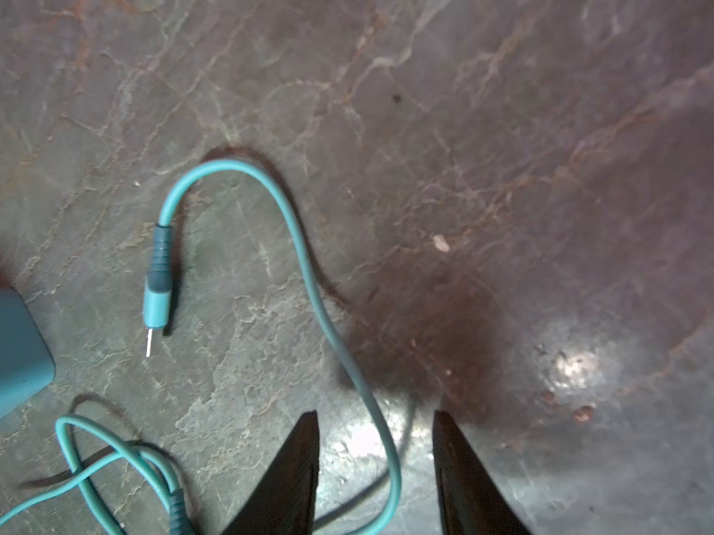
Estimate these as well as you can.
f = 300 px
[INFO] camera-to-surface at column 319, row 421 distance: 11.7 cm.
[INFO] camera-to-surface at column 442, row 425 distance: 8.9 cm.
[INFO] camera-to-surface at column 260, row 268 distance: 11.5 cm.
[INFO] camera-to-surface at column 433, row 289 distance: 9.7 cm.
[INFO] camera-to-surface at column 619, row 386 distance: 8.4 cm.
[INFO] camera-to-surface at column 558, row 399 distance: 9.0 cm.
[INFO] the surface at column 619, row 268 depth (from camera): 8.0 cm.
